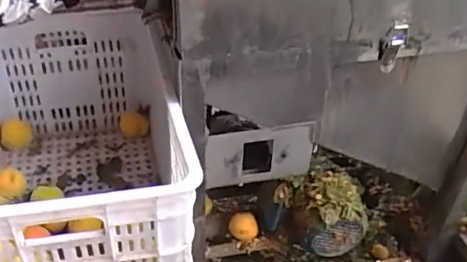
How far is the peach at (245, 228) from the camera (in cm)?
128.1
